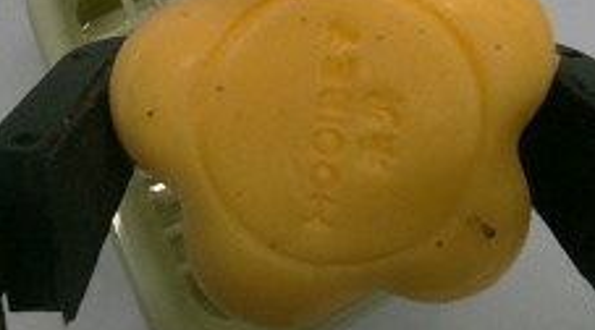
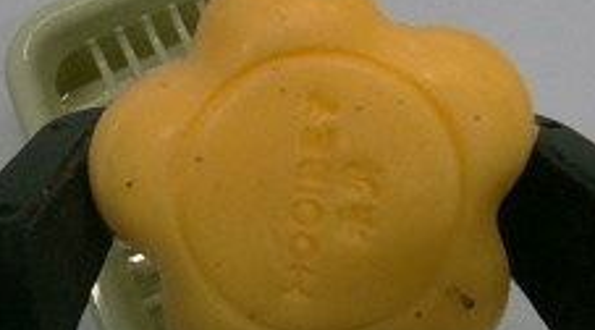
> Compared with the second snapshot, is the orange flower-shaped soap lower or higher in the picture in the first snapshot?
higher
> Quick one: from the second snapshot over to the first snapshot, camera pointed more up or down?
down
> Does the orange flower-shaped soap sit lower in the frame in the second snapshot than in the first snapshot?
yes
